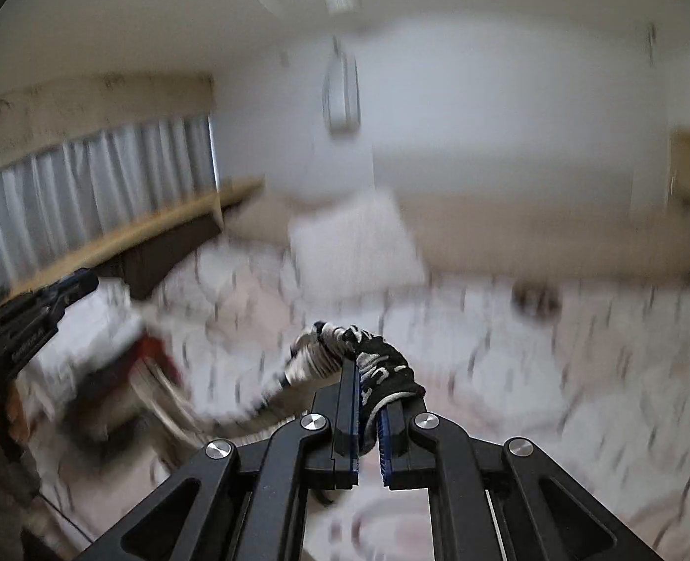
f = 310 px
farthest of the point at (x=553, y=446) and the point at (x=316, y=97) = the point at (x=316, y=97)
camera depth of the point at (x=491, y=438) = 42.6 cm
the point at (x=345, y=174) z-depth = 129.0 cm
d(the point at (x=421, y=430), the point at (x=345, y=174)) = 131.6 cm
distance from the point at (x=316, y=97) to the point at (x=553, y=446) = 142.9 cm
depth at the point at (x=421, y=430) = 7.7 cm
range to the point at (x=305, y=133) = 126.6 cm
